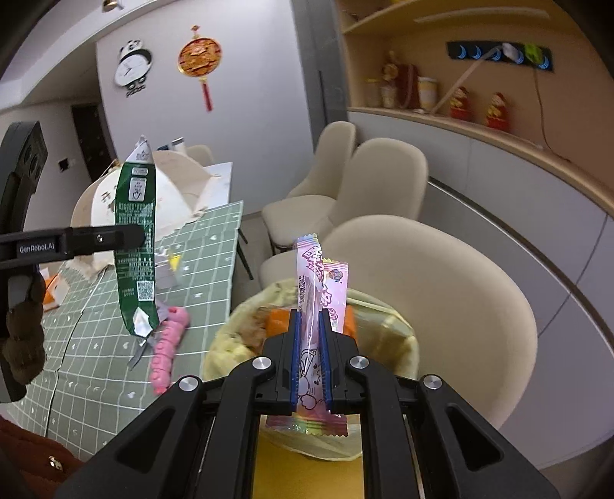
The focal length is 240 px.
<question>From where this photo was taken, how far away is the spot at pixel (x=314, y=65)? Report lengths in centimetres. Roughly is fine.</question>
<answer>Looks like 127 centimetres.</answer>
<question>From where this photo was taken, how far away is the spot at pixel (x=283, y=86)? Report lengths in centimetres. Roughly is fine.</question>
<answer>Looks like 164 centimetres.</answer>
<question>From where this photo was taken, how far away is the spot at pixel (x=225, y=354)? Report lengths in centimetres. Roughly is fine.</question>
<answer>Looks like 23 centimetres.</answer>
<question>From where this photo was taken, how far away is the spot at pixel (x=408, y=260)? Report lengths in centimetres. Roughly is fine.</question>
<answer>Looks like 28 centimetres.</answer>
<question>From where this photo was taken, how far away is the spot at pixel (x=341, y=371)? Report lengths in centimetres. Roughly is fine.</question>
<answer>Looks like 8 centimetres.</answer>
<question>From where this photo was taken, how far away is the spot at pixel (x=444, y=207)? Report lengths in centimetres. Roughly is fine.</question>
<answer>Looks like 66 centimetres.</answer>
